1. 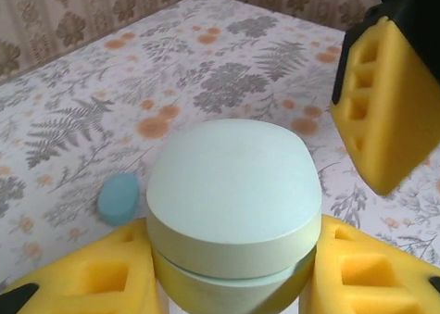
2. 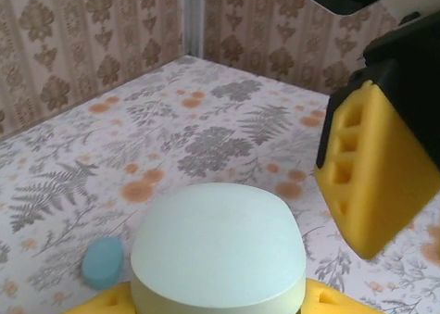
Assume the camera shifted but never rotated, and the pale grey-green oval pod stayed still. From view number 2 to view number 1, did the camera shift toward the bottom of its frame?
yes
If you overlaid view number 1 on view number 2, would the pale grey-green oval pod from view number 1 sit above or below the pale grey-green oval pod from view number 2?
above
